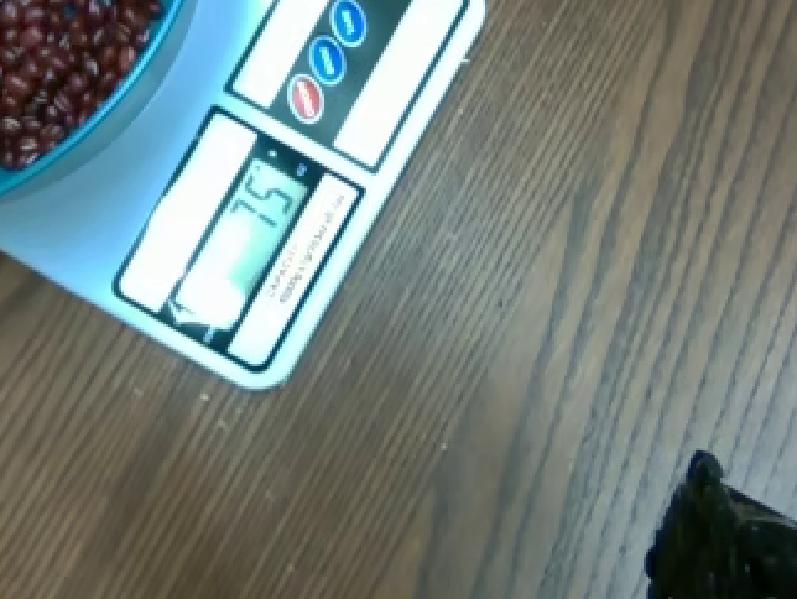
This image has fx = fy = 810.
Q: Is the display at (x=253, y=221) too wide to grasp if the fingers open to 50 millimetres? Answer yes or no.
A: no
Q: To be horizontally centred in the wrist-camera photo, does the scale at (x=199, y=228) need to move right or left?
A: right
Q: Which horizontal direction must the display itself travel to be centred in the picture?
A: right
